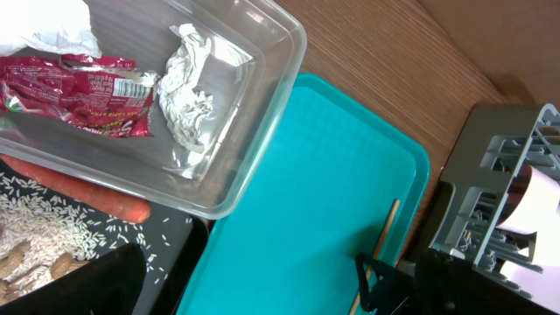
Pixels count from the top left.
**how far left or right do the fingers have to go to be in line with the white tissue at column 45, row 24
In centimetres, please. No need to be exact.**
Left 19 centimetres

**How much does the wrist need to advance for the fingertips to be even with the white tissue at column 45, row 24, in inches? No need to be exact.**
7 inches

